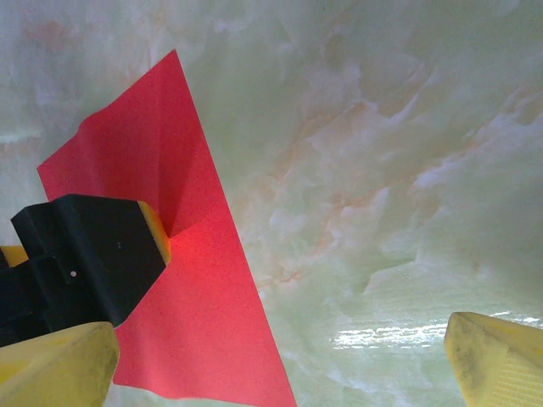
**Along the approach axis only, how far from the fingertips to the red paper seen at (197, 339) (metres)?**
0.08 metres forward.

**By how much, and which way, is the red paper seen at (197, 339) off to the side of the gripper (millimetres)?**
I'd say 50 millimetres to the left.

